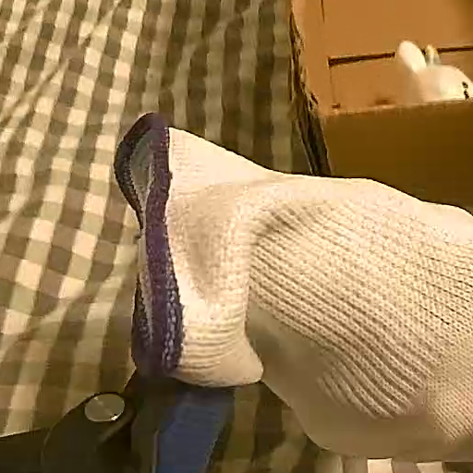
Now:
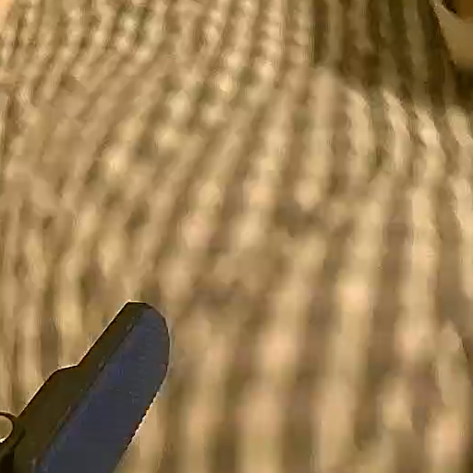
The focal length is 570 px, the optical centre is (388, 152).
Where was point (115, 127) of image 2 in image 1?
out of view
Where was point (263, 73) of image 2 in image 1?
[78, 246]
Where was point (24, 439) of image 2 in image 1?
on the gripper
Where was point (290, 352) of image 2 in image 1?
out of view
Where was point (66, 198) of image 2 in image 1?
out of view
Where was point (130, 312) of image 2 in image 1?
on the gripper
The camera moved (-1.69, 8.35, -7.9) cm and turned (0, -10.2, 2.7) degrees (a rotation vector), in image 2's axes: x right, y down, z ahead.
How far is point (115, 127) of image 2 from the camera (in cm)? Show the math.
In image 1: out of view, so can't triangulate
Depth ≈ 24.1 cm
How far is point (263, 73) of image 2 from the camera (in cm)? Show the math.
In image 1: (78, 246)
Lens distortion: too large to triangulate
Depth ≈ 29.5 cm
